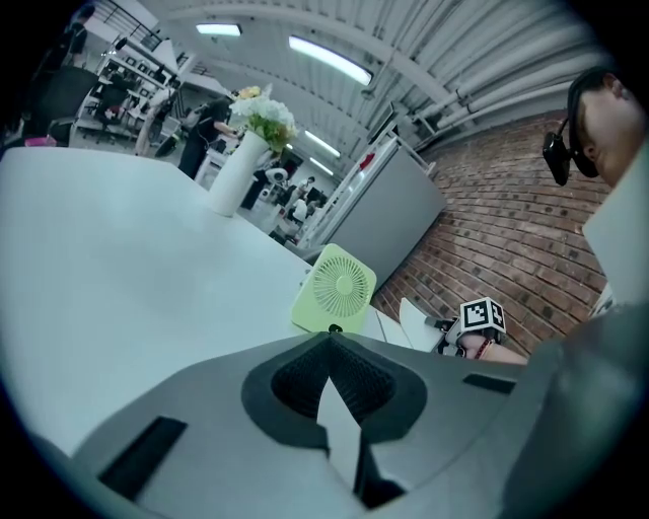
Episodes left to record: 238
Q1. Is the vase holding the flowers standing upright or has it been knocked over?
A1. The vase is standing upright on the table.

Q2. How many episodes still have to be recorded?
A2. 238 episodes

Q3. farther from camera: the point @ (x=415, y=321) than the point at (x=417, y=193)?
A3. No.

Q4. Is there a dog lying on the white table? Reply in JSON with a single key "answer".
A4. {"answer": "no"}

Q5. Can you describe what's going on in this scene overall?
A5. A gripper is held over a white table with a light green fan-like object and a white vase of flowers. A person wearing a dark head-mounted device is at the right, in front of a brick surface, with a black-and-white patterned cube near their hand. Behind the table is a busy indoor workspace with several people, equipment and bright ceiling lights.

